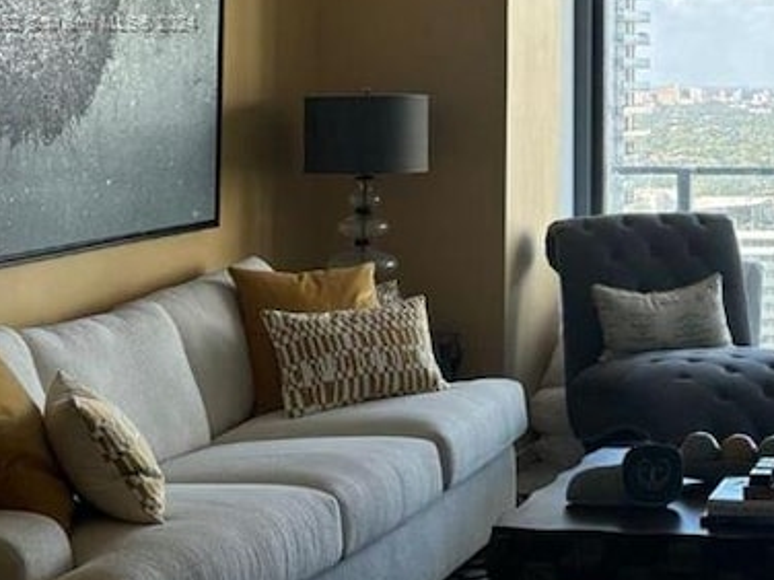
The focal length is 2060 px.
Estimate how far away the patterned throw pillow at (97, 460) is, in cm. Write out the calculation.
Opposite edges: (62, 376), (137, 525)
Actual span ≈ 34.3 cm
Span in pixels = sqrt((137 - 62)^2 + (525 - 376)^2) = 167 px
Depth = focal length * actual span / span in pixels = 2060 * 34.3 / 167 = 423.1 cm
